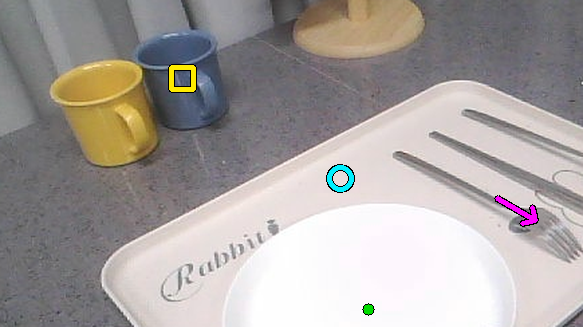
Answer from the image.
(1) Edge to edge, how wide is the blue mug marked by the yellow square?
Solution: 65 mm
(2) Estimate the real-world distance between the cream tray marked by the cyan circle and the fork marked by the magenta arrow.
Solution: 162 mm
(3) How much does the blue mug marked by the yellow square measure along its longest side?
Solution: 93 mm
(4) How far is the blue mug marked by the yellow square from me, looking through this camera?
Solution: 579 mm
